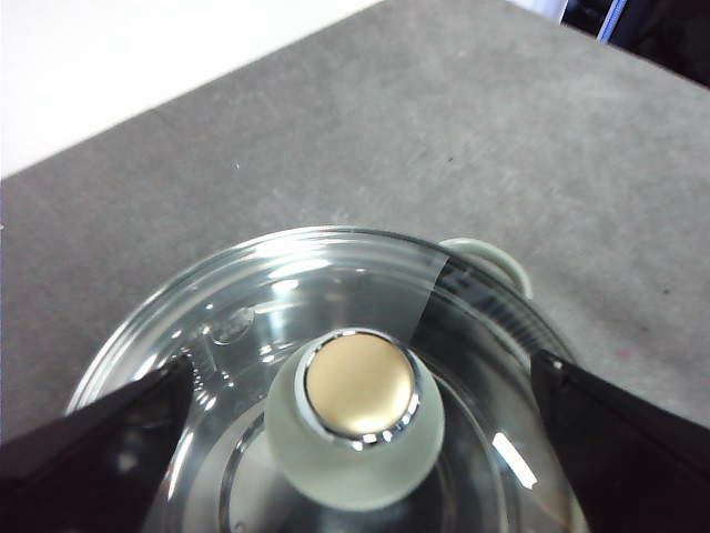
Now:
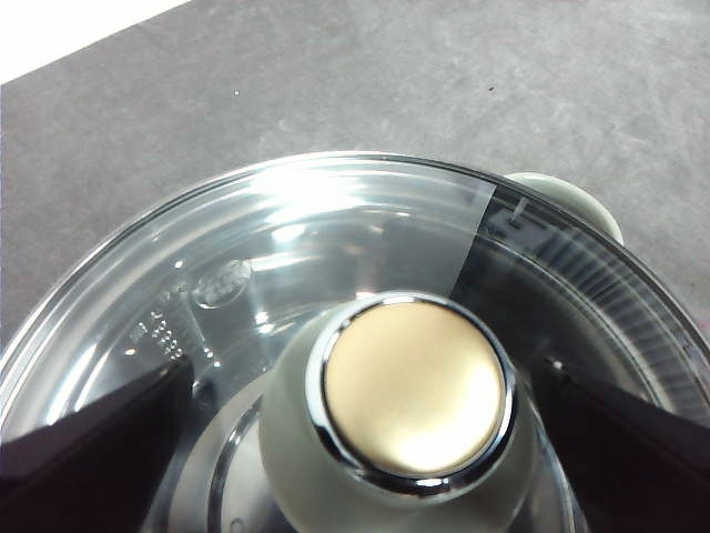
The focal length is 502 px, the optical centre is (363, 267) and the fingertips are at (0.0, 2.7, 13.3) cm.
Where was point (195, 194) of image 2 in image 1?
[217, 259]
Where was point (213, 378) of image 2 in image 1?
[228, 396]
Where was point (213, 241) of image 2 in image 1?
[230, 292]
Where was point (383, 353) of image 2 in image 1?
[342, 365]
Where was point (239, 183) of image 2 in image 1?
[247, 251]
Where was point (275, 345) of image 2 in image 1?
[273, 371]
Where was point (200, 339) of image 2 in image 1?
[213, 368]
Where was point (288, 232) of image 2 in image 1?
[284, 285]
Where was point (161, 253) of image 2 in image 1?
[194, 301]
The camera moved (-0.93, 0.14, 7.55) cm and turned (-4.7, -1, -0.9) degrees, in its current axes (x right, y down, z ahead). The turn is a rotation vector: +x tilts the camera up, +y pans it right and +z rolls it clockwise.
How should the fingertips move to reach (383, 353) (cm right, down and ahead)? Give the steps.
In image 1: (342, 365)
Lens distortion: small
Corrected for the turn = (342, 365) rotated by (4.7, 1, 0.9) degrees = (350, 323)
Parallax in x = 350 - 383 = -33 px
Pixels from centre = 350 - 363 = -13 px
Depth = (focal length × move right - pixels from centre × move ahead) / parallax = (502 × (-0.93) - (-13) × 7.55) / (-33) = (-466.86 - (-98.15)) / (-33) = -368.71 / (-33) = 11.2 cm
Right of the camera = (x - centre x) × depth / focal length = (383 - 363) × 11.2 / 502 = 0.4 cm
Down from the camera = (y - centre y) × depth / focal length = (353 - 267) × 11.2 / 502 = 1.9 cm
Offset = (right, down, depth) - fingertips = (0.4, 1.9, 11.2) - (0.0, 2.7, 13.3) = (0.4, -0.8, -2.1) cm
Between the fingers? maybe
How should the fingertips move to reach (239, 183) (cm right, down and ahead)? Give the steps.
In image 1: (247, 251)
Lens distortion: small
Corrected for the turn = (247, 251) rotated by (4.7, 1, 0.9) degrees = (256, 208)
Parallax in y = 208 - 183 = 25 px
Pixels from centre = 208 - 267 = -59 px
Depth = (focal length × move down - pixels from centre × move ahead) / parallax = (502 × 0.14 - (-59) × 7.55) / 25 = (70.28 - (-445.45)) / 25 = 515.73 / 25 = 20.6 cm
Right of the camera = (x - centre x) × depth / focal length = (239 - 363) × 20.6 / 502 = -5.1 cm
Down from the camera = (y - centre y) × depth / focal length = (183 - 267) × 20.6 / 502 = -3.4 cm
Offset = (right, down, depth) - fingertips = (-5.1, -3.4, 20.6) - (0.0, 2.7, 13.3) = (-5.1, -6.1, 7.3) cm
Between the fingers? no
